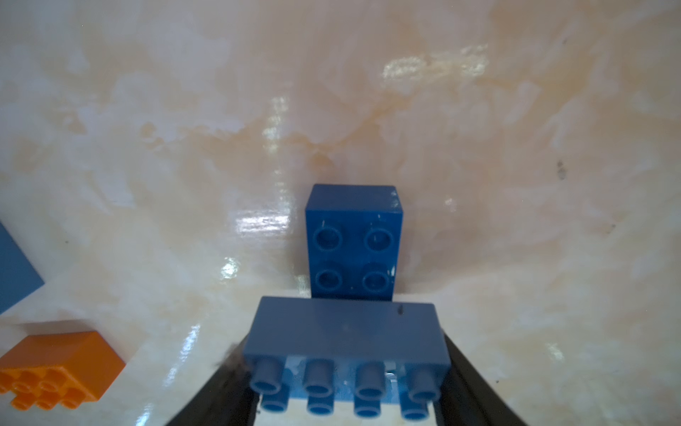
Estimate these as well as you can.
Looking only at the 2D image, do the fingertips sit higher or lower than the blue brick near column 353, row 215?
The fingertips are lower in the 2D image.
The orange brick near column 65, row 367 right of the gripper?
no
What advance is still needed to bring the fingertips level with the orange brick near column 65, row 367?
Along the tool axis, the orange brick near column 65, row 367 sits beyond the tool tip by 0.010 metres.
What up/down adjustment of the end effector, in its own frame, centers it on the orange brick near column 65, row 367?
The TCP, moving up or down in the gripper's own frame to center on the orange brick near column 65, row 367, needs to go 0.033 metres down.
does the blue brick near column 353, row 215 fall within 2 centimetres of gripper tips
no
